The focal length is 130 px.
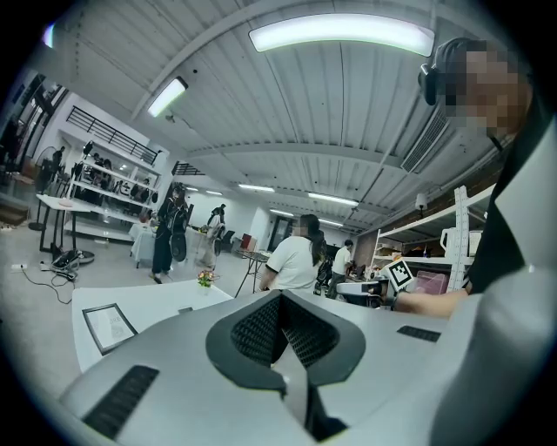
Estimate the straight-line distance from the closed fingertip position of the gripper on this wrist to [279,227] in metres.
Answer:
4.597

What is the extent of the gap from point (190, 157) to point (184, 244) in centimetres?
288.2

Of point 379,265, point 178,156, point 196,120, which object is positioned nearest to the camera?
point 196,120

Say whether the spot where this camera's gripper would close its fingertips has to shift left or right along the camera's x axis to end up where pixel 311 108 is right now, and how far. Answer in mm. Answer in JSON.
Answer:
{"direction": "right", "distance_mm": 434}

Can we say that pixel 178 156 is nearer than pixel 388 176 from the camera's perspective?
No

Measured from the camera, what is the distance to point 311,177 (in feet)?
10.275

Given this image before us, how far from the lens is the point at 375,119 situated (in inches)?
45.53

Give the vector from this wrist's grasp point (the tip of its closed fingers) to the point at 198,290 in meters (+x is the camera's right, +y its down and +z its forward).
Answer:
(-0.480, 0.338, 0.569)

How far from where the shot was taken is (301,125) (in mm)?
1715

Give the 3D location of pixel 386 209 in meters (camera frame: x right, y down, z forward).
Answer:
(3.126, -0.458, 3.123)

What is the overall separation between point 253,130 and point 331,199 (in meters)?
2.292

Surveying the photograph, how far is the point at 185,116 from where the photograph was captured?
1.813 meters

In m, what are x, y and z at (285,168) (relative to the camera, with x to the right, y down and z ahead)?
(0.210, -1.404, 3.092)

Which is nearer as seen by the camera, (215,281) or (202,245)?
(215,281)

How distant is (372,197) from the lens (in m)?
2.953

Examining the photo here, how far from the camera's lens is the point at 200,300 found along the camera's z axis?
2.030 feet

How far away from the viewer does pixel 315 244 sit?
1054mm

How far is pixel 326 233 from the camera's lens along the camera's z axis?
4.555 metres

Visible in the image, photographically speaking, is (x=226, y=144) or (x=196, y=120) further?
(x=226, y=144)

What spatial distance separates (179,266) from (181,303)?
265.8cm

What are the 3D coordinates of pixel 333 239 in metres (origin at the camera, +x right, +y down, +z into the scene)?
(1.995, 0.484, 4.442)

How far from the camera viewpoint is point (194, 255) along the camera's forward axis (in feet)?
10.812

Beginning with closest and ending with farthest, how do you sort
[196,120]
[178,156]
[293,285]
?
[293,285]
[196,120]
[178,156]

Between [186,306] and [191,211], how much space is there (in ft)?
20.336

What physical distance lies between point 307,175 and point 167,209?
3030mm

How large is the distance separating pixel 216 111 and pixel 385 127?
2557 mm

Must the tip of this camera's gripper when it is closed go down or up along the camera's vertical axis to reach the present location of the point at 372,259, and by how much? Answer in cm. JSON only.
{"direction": "down", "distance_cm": 61.4}
